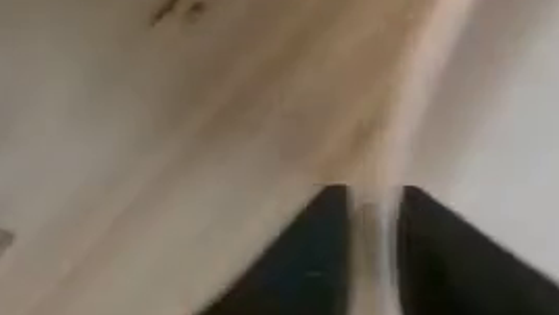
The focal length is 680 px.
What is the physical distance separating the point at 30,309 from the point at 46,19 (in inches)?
2.41

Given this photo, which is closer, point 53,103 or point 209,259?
point 53,103

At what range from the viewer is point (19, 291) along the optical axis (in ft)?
0.45

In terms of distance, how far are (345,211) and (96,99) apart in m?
0.05

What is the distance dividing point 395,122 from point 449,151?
0.045ft

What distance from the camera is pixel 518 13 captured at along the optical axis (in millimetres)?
128

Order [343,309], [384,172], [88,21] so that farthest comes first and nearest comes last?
[384,172] > [88,21] > [343,309]

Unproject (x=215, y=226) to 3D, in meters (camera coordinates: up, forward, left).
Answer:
(-0.014, 0.139, 0.013)

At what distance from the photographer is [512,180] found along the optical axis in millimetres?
145

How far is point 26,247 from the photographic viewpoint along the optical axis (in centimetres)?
13.3

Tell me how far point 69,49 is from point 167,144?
0.99 inches

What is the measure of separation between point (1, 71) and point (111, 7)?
0.85 inches

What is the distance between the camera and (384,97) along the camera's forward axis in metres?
0.13

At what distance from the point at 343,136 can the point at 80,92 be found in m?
0.05

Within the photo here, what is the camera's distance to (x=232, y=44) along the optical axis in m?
0.12

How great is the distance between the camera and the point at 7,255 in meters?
0.13

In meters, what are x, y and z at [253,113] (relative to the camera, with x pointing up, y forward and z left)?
(0.008, 0.127, 0.005)

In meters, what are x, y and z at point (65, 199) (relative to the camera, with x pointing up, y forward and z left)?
(-0.007, 0.129, 0.040)

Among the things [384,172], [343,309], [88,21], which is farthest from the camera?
[384,172]

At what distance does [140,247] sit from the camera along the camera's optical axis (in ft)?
0.45

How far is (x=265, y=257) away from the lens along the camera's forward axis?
7.9 cm

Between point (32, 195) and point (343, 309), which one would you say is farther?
point (32, 195)
